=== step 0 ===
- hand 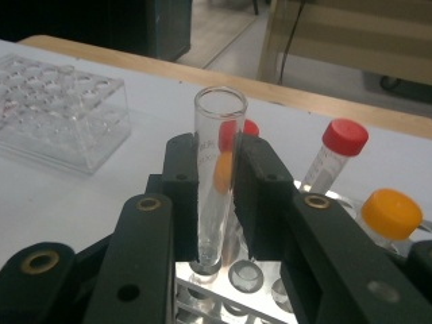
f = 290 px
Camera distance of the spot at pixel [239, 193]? Roughly 0.093 metres
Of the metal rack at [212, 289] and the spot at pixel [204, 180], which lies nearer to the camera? The spot at pixel [204, 180]
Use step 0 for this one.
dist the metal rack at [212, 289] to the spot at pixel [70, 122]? Roughly 0.223 metres
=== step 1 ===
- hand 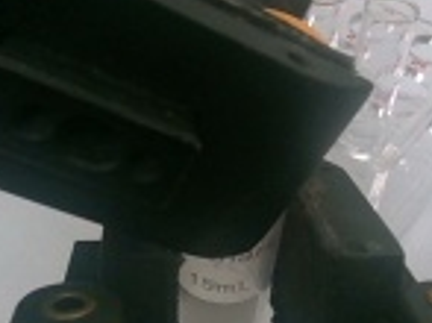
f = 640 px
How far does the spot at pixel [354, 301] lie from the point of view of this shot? Roughly 0.088 metres
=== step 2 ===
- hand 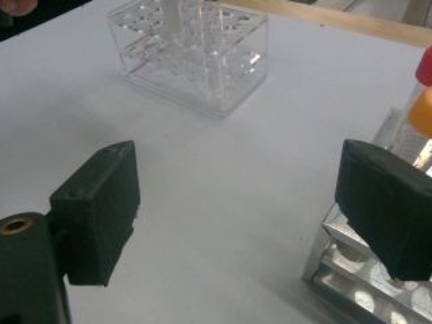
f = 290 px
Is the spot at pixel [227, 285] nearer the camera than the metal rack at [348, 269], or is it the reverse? The metal rack at [348, 269]
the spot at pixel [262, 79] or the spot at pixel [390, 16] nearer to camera The spot at pixel [262, 79]
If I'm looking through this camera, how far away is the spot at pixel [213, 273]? Roughly 0.198 metres
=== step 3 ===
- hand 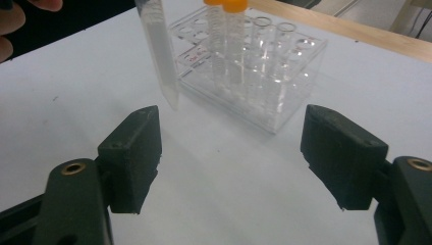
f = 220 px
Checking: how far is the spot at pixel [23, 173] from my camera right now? Roughly 0.222 metres
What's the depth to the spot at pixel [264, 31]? Roughly 0.208 metres
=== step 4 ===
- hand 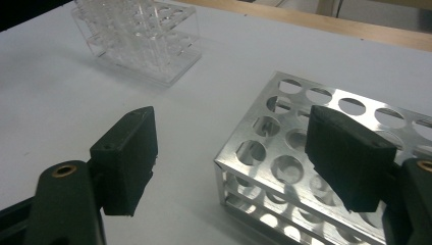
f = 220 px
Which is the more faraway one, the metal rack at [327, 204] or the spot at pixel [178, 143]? The spot at pixel [178, 143]
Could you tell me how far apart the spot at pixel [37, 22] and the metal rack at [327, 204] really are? Roughly 0.601 metres
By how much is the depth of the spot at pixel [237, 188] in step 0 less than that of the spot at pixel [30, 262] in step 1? 0.150 metres
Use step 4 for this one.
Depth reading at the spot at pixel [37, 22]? Roughly 0.455 metres
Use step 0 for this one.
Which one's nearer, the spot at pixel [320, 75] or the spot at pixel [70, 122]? The spot at pixel [70, 122]
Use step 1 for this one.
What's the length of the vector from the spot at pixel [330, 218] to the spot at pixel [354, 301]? Roughly 0.013 metres
